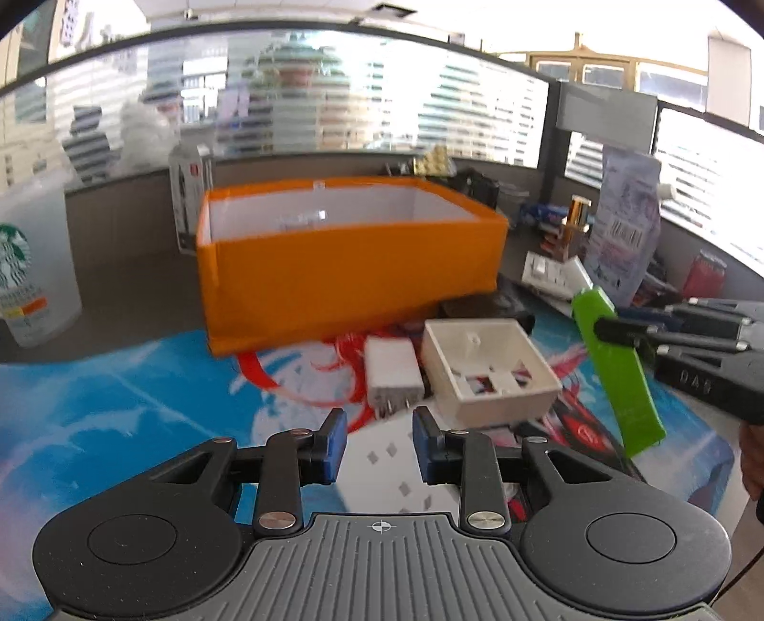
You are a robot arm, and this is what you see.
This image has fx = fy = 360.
Query: In a smallest-to-largest lineup, would putting the white charger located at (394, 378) before the orange box located at (306, 259) be a mistake?
Result: no
Query: Suppose the orange box located at (306, 259) and the white charger traded containers that were each made to measure. Which would end up not fitting, the white charger or the orange box located at (306, 259)?
Result: the orange box
